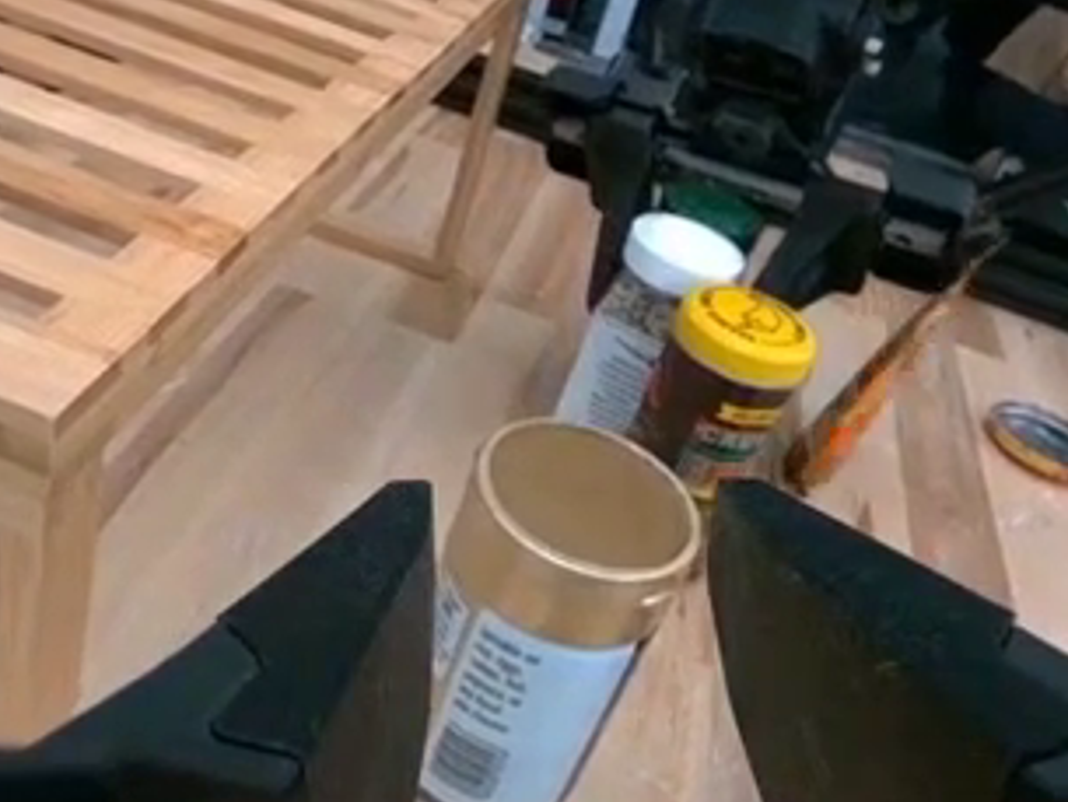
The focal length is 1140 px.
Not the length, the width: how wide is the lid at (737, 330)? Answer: 4.6 cm.
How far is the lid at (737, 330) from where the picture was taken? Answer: 38.7 cm.
